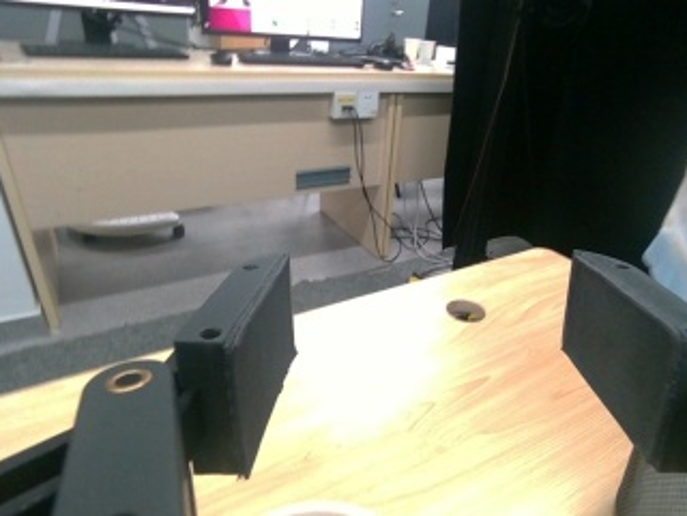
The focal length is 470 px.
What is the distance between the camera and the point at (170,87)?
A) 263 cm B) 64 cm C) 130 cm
C
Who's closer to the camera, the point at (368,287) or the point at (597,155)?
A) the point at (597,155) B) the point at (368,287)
A
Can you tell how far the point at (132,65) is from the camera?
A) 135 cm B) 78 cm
A
